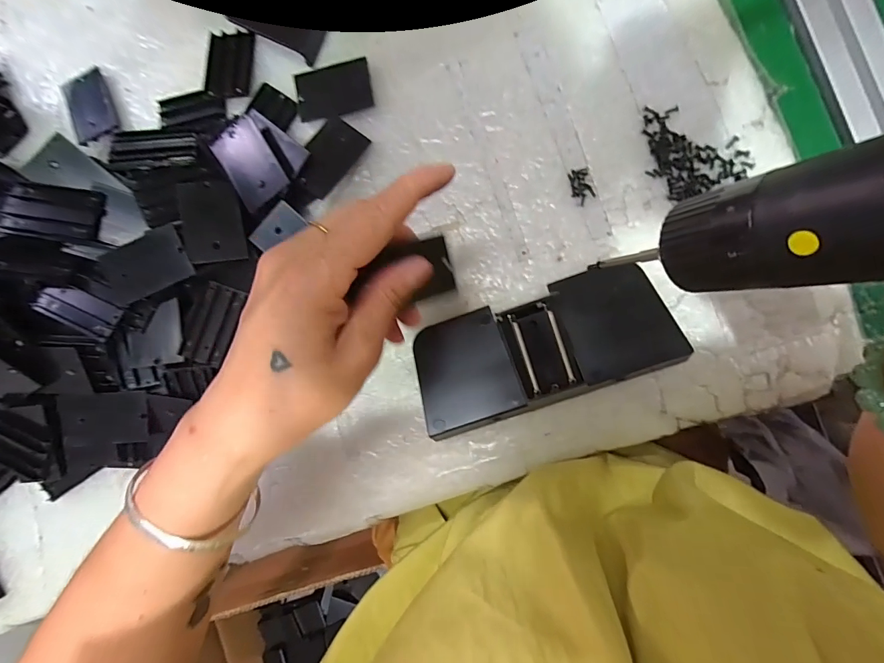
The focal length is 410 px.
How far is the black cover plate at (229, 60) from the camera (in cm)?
30.2
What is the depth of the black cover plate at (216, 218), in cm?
27.6
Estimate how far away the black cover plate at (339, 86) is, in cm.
29.3
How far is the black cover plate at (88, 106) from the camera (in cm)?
32.0
